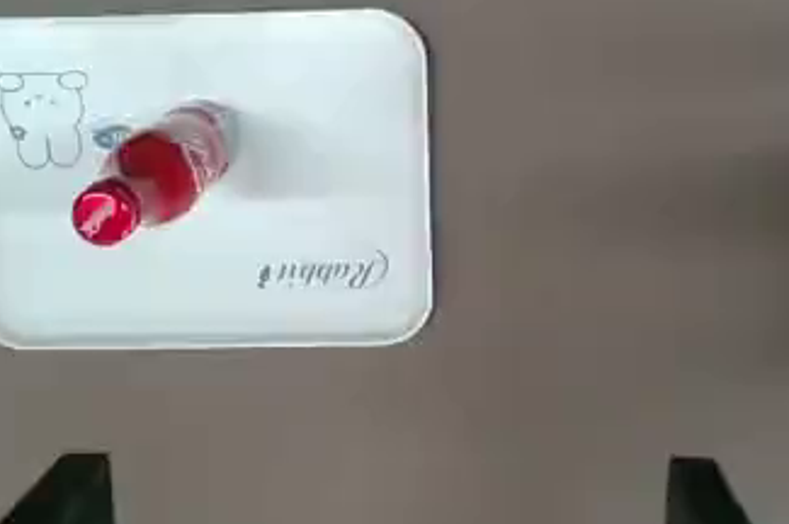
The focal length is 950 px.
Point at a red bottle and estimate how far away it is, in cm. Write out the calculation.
Position in the image: (163, 166)
Endpoints: (124, 143), (187, 207)
Span in the image = √((187 − 124)² + (207 − 143)²) = 90 px
True span ≈ 4.6 cm
Depth = focal length × true span ÷ span in the image = 950 × 4.6 ÷ 90 = 48.6 cm
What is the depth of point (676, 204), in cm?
61.9
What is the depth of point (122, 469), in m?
0.662
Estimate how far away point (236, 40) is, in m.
0.595
